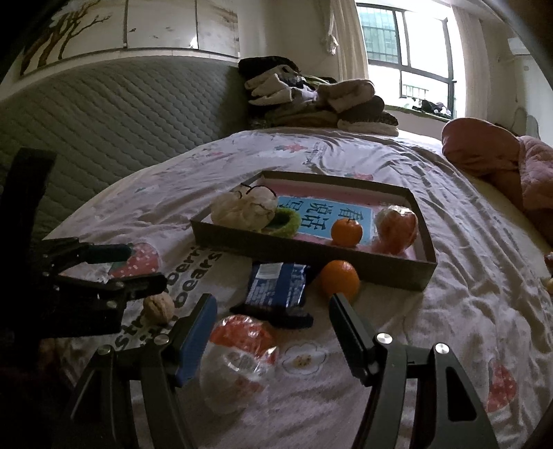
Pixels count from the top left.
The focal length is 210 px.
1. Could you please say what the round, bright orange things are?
They look like small oranges or mandarins.
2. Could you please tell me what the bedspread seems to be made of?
Patterned fabric
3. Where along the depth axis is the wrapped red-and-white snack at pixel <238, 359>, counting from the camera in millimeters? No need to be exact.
107
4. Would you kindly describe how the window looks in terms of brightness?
The window is very bright and partly washed out by daylight.
